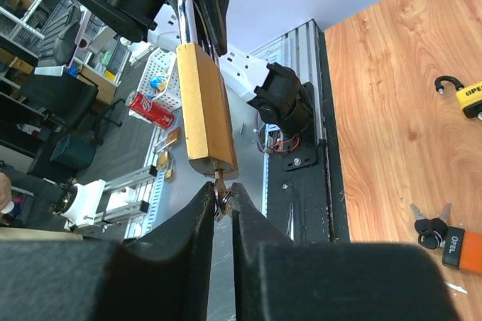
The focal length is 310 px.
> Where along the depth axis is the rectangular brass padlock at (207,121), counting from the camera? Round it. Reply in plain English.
The distance between the lens and the rectangular brass padlock at (207,121) is 13cm.
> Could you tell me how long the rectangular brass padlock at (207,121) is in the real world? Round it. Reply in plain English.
Measured end to end, the rectangular brass padlock at (207,121) is approximately 6cm.
